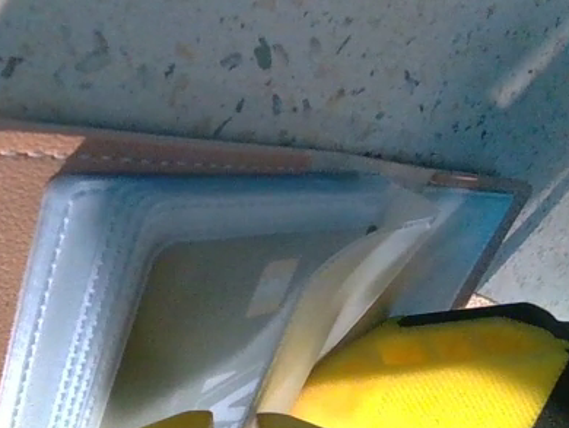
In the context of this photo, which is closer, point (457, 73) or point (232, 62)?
point (232, 62)

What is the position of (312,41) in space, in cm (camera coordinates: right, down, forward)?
(0.4, -2.7, 9.1)

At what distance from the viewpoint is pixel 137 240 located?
6.9 cm

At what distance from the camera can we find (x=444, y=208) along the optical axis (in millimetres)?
142

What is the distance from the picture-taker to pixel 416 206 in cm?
12.6

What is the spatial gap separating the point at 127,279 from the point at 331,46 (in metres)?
0.05

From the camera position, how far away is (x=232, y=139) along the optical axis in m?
0.09

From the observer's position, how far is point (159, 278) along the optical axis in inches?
2.95

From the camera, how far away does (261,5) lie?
8.0 cm

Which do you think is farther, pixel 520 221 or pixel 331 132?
pixel 520 221

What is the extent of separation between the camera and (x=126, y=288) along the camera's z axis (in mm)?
72

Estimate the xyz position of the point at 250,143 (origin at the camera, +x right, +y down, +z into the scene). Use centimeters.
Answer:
(-0.6, -1.1, 9.2)

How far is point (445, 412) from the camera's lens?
13.3 cm

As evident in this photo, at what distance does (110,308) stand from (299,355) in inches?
2.16

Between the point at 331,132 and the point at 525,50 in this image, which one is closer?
the point at 331,132

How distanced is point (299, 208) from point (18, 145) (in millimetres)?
44

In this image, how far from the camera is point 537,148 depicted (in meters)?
0.18

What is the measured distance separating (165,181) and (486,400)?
0.10 metres

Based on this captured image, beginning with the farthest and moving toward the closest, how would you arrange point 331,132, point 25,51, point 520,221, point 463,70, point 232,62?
point 520,221 → point 463,70 → point 331,132 → point 232,62 → point 25,51

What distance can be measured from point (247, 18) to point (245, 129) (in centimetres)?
1.7

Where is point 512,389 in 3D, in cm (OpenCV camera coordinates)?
(5.1, 4.0, 13.2)

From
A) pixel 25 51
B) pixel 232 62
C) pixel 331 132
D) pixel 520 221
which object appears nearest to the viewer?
pixel 25 51

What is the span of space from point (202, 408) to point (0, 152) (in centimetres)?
5.9
